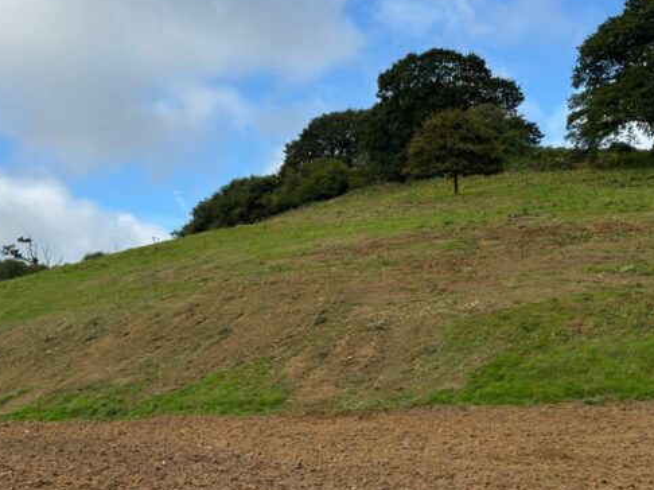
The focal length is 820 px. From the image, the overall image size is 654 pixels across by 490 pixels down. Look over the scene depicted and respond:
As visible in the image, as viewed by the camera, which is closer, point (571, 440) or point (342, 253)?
point (571, 440)

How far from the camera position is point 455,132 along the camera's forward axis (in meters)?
48.5

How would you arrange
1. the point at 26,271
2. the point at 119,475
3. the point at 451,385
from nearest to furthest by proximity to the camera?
the point at 119,475 → the point at 451,385 → the point at 26,271

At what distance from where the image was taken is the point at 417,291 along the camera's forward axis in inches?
946

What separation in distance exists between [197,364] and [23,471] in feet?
37.4

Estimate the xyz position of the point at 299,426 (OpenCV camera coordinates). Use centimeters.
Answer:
(-55, 349, 1649)

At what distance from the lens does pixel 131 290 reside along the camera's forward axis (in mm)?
32977

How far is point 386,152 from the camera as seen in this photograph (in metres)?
71.2

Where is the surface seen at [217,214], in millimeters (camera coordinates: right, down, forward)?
(-10571, -3007, 78515)

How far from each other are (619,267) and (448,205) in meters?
20.2

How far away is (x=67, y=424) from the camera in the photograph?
1884 cm

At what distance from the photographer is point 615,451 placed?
12825mm

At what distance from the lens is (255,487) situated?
10341 millimetres

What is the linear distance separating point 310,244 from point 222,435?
2036 cm

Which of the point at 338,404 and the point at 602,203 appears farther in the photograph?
the point at 602,203

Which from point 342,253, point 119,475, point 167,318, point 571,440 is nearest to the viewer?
point 119,475

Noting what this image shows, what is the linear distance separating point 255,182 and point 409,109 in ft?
57.2

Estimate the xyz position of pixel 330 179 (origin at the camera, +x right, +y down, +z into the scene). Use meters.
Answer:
(0.24, -5.42, 66.79)

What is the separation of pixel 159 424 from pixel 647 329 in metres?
10.9

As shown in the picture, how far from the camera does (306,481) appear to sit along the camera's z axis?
11.0 meters

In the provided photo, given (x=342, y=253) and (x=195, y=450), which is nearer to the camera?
(x=195, y=450)

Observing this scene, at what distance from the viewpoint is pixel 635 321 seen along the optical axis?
19.2m

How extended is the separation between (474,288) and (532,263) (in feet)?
11.6
